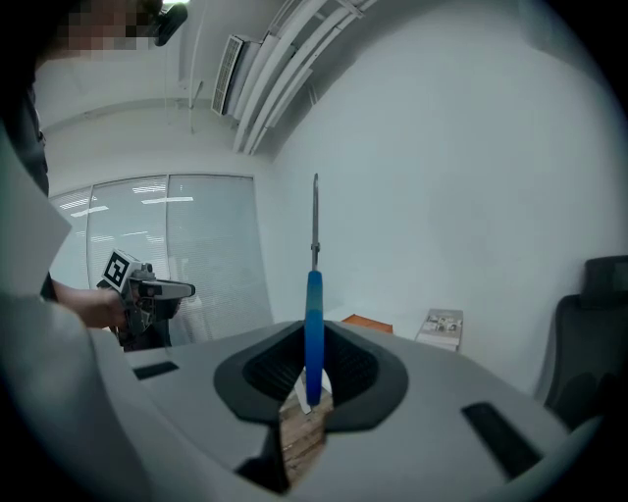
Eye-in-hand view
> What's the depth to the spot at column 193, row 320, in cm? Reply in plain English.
That's 128 centimetres.
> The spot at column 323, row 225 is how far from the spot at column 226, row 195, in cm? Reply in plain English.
About 130 centimetres, straight-line.
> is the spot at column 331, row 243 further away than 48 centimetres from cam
Yes.
